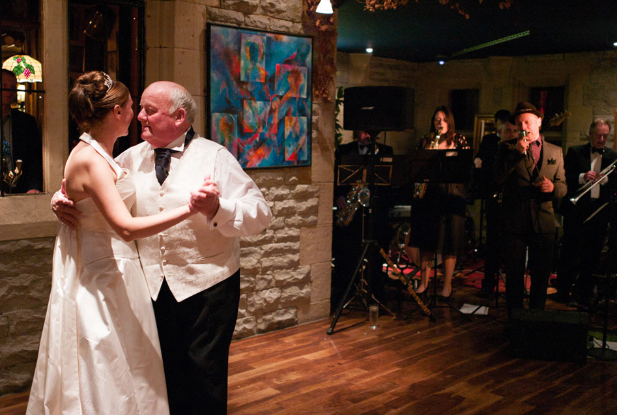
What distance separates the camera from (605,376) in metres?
4.18

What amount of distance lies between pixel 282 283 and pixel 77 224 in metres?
2.84

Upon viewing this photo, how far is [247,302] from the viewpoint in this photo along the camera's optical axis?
475 cm

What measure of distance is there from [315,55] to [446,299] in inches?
103

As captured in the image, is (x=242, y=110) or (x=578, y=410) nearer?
(x=578, y=410)

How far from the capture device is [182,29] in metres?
4.16

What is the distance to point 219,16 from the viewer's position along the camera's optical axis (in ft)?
14.4

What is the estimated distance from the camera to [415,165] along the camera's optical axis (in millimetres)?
5319

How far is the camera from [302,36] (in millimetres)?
4917

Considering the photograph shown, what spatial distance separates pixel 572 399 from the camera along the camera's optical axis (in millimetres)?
3761

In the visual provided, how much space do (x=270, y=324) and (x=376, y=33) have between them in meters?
4.31

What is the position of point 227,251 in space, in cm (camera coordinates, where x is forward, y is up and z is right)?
(256, -18, -34)

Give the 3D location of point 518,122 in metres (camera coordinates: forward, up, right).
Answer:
(4.77, 0.67, 1.65)

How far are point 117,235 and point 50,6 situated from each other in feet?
6.49

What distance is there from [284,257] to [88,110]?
289 cm

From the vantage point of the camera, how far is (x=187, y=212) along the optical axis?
2.20m

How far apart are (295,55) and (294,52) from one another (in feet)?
0.08

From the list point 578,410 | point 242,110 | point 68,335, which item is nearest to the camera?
point 68,335

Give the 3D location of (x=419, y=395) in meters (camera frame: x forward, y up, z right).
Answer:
(3.76, -1.16, 0.68)

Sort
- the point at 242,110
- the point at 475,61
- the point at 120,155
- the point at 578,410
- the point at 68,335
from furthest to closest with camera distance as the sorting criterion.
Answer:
the point at 475,61 > the point at 242,110 > the point at 578,410 > the point at 120,155 > the point at 68,335

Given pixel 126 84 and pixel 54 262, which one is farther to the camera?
pixel 126 84

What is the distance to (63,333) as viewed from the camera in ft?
7.36
